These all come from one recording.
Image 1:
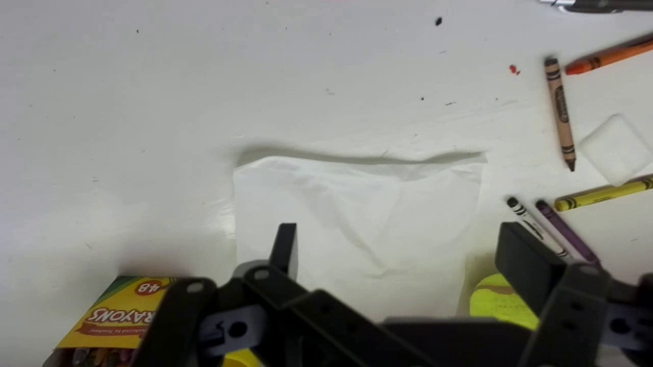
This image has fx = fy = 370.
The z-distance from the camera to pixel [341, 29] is 26.5 cm.
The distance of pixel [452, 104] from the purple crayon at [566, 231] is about 15.2 cm.
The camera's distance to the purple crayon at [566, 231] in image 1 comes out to 31.8 cm.
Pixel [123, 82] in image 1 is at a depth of 28.4 cm.
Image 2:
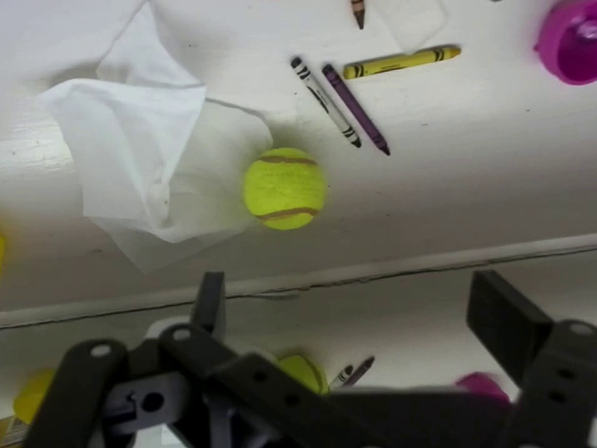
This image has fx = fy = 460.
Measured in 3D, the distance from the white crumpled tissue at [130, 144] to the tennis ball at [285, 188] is 13.0 cm.
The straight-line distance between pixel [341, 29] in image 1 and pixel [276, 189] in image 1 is 13.5 cm.
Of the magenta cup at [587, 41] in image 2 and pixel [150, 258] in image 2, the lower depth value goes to the magenta cup at [587, 41] in image 2.
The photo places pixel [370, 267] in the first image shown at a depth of 34.2 cm.
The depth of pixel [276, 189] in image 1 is 31.3 cm.
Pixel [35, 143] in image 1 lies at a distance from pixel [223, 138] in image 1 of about 15.5 cm.
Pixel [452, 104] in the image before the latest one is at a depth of 28.3 cm.
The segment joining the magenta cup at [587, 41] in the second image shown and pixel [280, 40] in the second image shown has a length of 21.6 cm.
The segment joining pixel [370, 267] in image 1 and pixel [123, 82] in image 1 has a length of 25.4 cm.
